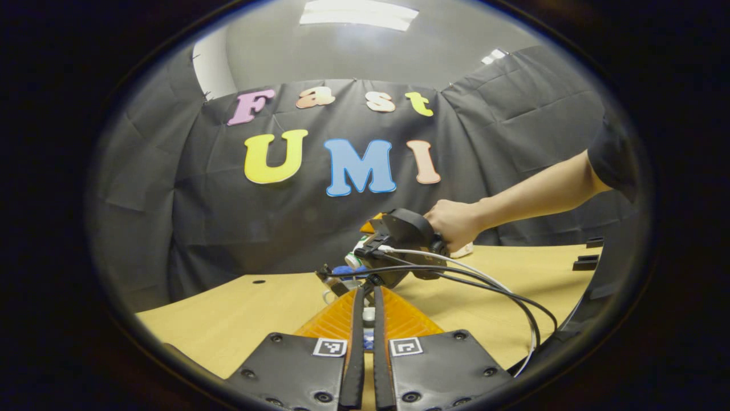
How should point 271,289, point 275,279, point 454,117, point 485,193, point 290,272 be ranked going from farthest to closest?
point 454,117
point 485,193
point 290,272
point 275,279
point 271,289

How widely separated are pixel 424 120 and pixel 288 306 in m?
1.343

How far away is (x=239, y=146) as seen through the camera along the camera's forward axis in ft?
2.600

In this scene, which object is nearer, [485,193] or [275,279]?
[275,279]

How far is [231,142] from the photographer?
78.0 cm

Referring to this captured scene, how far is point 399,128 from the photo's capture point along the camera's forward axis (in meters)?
1.022

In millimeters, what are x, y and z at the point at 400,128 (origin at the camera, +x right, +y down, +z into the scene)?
(190, -575, 1023)

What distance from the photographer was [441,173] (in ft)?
3.415

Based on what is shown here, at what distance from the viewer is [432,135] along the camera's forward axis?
107.3cm

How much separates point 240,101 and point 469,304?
1673mm

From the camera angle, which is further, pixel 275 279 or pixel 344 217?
pixel 344 217

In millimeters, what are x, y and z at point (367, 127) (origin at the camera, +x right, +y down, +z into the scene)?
(-11, -551, 977)

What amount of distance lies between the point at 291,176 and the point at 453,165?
3.069 feet

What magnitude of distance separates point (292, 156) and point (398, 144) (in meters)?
0.603

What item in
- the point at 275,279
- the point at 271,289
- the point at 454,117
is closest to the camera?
the point at 271,289

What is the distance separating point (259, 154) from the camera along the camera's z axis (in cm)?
81.7

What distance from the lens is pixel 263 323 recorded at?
0.279 metres

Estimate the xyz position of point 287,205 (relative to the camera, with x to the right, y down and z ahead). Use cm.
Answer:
(-39.5, -2.7, 82.9)

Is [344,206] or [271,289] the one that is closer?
[271,289]

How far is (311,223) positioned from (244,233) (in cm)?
36.4

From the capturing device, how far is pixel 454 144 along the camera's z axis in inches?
40.92

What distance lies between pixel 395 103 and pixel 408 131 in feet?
0.925

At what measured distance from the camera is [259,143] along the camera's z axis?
2.703 ft
